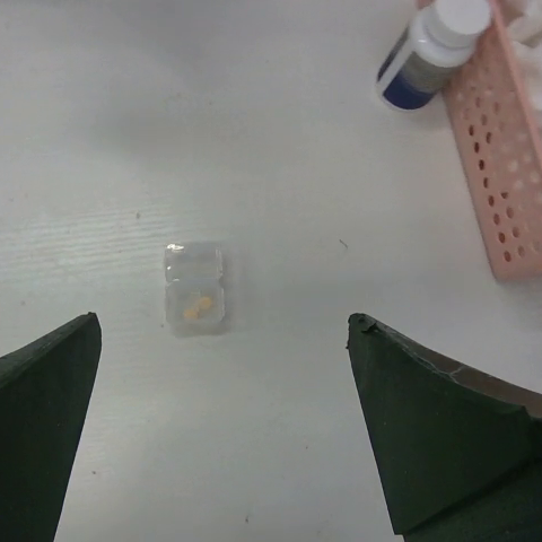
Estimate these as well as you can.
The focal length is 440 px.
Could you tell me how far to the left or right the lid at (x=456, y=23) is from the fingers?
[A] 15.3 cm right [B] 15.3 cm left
A
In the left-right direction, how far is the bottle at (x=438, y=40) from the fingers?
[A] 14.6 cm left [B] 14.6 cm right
B
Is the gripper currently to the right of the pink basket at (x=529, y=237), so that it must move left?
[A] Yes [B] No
B
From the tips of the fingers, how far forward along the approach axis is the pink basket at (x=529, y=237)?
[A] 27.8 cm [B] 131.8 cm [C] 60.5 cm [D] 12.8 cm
D
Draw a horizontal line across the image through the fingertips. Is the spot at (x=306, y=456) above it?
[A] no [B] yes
A
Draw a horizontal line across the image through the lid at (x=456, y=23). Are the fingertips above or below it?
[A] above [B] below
B
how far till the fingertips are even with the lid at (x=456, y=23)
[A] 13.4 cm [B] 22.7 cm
B
